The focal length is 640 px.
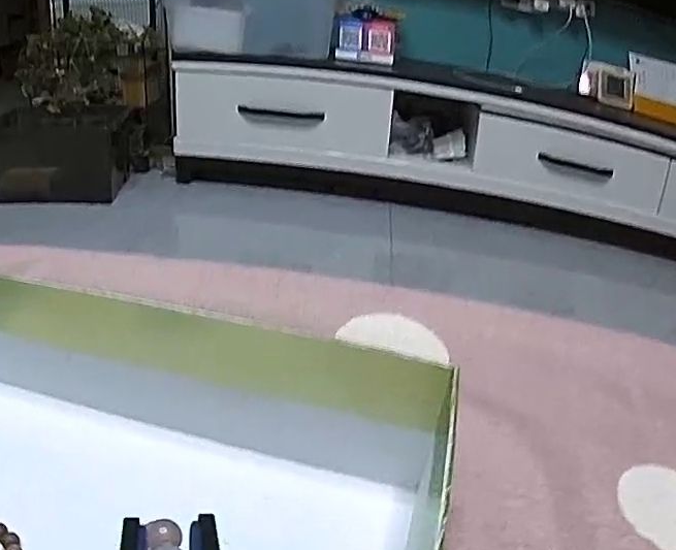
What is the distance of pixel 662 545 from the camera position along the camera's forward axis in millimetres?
276

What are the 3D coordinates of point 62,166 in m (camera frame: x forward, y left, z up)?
(1.619, 0.738, 0.317)

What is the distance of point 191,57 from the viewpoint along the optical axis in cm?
165.9

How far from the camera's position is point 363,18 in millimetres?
1700

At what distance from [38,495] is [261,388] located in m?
0.11

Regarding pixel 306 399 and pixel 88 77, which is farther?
pixel 88 77

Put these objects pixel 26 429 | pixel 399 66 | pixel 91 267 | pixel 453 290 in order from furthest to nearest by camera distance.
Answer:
pixel 399 66
pixel 453 290
pixel 91 267
pixel 26 429

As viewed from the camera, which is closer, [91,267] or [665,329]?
[91,267]

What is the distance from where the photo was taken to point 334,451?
0.28 meters

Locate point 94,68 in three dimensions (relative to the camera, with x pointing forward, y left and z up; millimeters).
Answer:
(1764, 698, 650)

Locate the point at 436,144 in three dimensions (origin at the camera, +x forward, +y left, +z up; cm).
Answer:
(179.2, -29.1, 37.2)

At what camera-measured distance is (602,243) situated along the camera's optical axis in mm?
1874

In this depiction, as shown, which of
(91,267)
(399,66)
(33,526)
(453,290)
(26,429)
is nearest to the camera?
(33,526)

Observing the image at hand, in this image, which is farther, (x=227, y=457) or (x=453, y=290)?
(x=453, y=290)

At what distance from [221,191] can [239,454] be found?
1.59m

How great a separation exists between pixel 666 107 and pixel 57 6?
2.01m

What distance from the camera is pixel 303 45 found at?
1679 millimetres

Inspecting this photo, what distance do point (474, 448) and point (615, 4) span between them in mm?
1890

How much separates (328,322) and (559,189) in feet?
4.99

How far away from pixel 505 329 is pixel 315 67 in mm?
1361

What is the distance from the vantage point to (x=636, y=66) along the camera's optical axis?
1.83m

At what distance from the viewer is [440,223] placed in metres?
1.80

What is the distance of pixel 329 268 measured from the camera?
148.2cm
